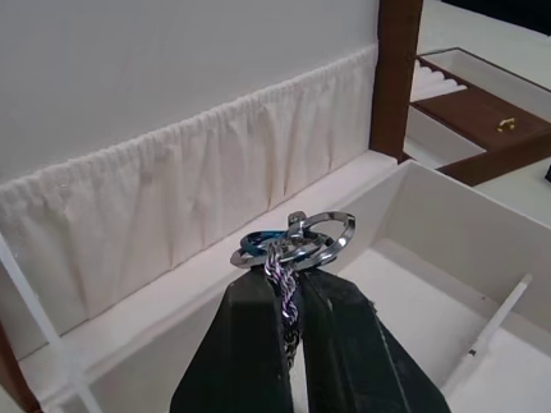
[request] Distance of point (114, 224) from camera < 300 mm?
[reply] yes
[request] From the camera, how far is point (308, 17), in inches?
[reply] 9.2 in
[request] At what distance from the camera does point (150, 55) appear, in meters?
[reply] 0.171 m
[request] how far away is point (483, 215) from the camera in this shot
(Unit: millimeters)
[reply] 267 mm
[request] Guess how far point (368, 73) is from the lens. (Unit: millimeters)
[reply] 278 mm
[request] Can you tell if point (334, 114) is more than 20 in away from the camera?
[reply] no
